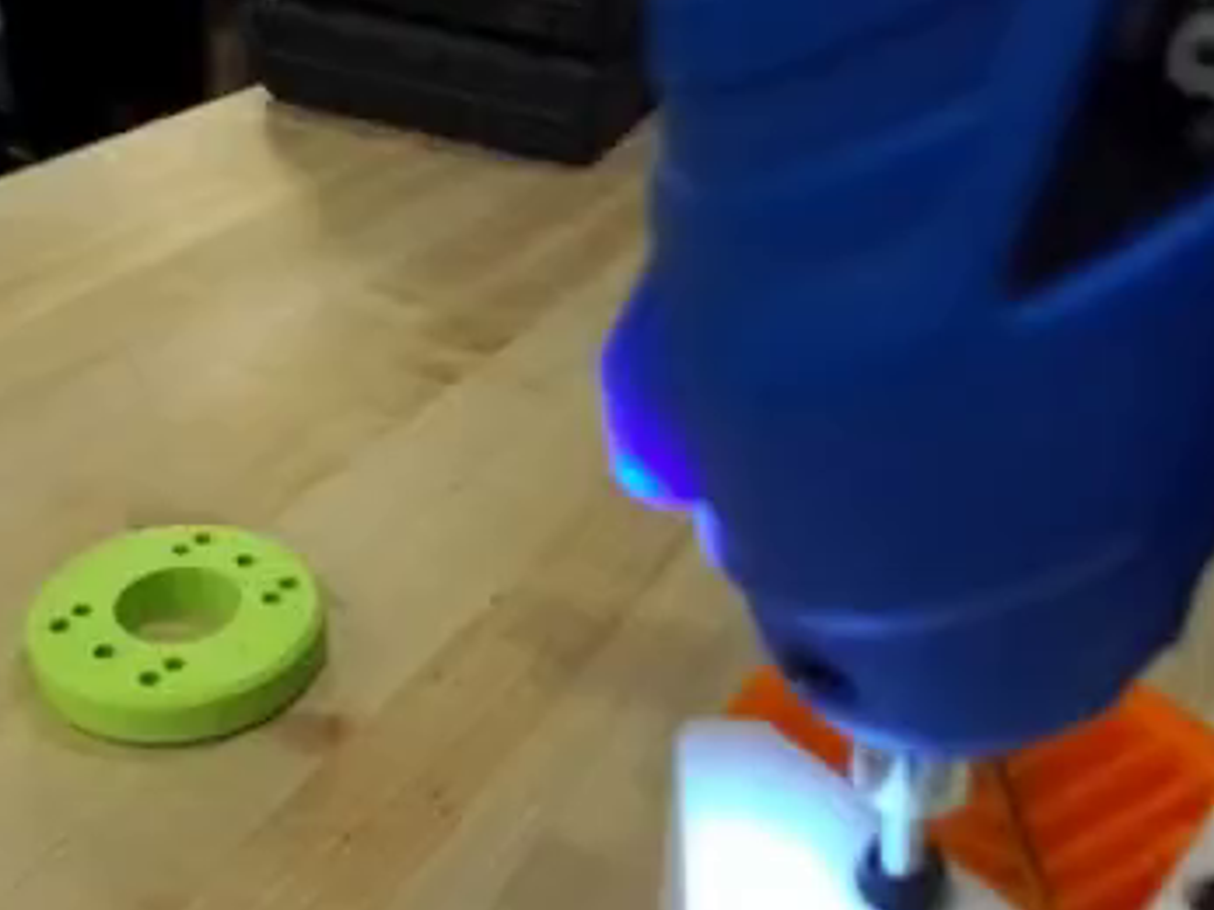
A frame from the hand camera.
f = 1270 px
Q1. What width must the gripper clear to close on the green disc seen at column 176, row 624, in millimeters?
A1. 88 mm

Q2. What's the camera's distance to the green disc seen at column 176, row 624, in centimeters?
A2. 41.5 cm

